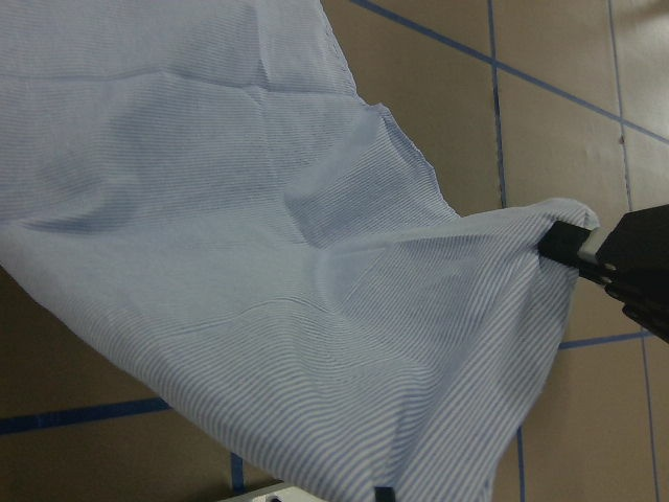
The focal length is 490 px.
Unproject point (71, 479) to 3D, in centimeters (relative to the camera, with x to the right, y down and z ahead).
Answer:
(-17.3, 14.8, 31.8)

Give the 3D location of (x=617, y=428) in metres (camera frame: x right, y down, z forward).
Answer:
(0.450, 0.278, 0.772)

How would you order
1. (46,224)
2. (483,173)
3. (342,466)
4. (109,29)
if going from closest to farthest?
1. (342,466)
2. (46,224)
3. (109,29)
4. (483,173)

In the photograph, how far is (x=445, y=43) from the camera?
612 mm

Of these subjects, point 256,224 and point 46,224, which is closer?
point 46,224

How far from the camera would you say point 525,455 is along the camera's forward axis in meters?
0.617

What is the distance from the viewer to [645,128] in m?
0.973

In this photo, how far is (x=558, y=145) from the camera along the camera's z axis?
76.3 centimetres

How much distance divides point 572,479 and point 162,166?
2.218 ft

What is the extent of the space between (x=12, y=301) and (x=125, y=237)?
7.8cm

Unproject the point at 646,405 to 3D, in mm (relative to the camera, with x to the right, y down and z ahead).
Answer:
(544, 265, 845)

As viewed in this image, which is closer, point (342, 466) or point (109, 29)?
point (342, 466)

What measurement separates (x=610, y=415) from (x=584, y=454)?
0.097 metres

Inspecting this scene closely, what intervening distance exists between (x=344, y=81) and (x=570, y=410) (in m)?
0.553

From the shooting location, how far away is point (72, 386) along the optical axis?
323 mm

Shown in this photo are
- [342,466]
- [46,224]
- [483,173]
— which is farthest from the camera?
[483,173]

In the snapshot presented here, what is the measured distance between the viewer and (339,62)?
48.8 cm

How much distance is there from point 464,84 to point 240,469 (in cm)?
51.9

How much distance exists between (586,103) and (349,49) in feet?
1.738

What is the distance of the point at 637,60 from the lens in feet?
3.238

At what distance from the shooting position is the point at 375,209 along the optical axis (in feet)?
1.549

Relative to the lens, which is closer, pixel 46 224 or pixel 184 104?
pixel 46 224

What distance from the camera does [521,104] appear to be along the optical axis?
0.707m
